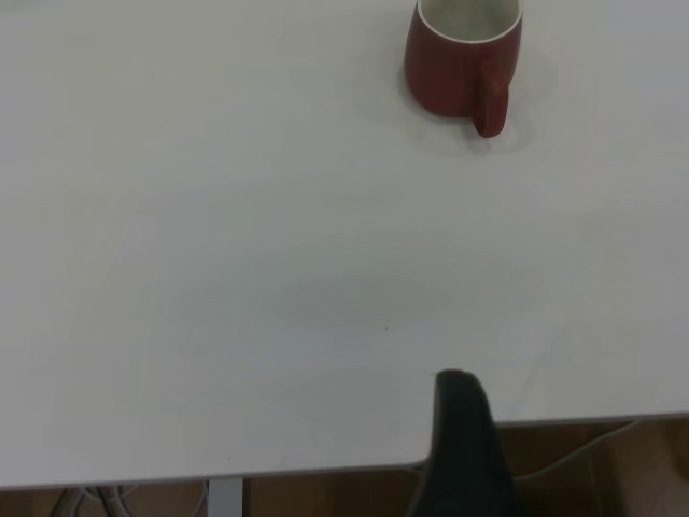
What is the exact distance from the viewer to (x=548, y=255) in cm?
52.4

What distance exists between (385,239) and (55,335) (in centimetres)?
26.4

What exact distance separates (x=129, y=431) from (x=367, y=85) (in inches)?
13.89

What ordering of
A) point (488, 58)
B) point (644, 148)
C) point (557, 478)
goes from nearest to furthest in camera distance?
point (488, 58) → point (644, 148) → point (557, 478)

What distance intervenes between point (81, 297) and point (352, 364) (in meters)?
0.217

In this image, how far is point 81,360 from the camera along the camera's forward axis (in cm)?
49.5

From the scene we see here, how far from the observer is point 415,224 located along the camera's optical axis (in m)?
0.538

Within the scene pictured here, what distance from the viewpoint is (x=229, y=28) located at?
0.628 m

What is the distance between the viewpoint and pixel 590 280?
51.5cm

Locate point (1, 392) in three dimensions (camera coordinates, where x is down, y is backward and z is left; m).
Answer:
(0.092, -0.486, 0.255)

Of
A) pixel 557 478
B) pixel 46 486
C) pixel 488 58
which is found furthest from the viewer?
pixel 557 478

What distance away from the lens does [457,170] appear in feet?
1.834

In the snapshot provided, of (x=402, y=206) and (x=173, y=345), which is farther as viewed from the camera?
(x=402, y=206)

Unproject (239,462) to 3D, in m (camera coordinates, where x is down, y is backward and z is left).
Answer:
(0.137, -0.462, 0.078)

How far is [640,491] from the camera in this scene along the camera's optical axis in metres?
1.264

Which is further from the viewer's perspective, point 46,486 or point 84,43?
point 84,43

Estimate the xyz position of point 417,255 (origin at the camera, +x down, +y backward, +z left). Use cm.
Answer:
(-0.8, -52.6, -5.2)

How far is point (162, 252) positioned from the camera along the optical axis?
0.531 metres

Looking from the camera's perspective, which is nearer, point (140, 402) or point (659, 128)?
point (140, 402)

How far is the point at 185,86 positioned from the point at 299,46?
0.366 feet

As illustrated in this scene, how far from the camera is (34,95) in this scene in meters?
0.599

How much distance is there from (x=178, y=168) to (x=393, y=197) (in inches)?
7.29

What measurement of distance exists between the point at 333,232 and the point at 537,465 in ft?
3.053
